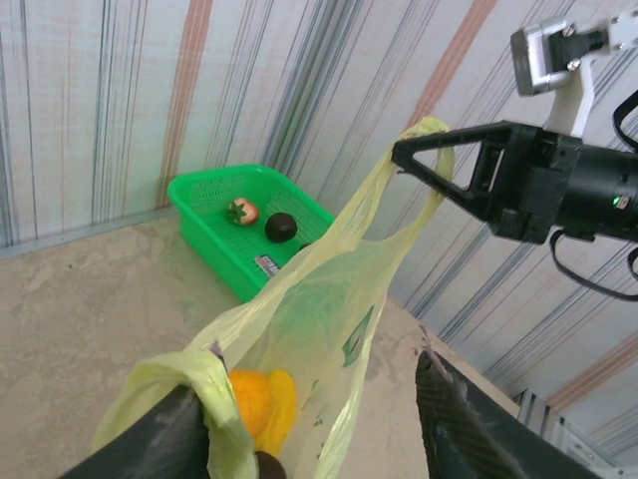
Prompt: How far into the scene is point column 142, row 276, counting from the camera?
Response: about 60.8 cm

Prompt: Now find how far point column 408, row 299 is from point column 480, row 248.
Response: about 20.0 cm

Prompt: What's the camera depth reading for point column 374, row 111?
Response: about 79.2 cm

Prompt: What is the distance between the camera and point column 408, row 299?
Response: about 86.0 cm

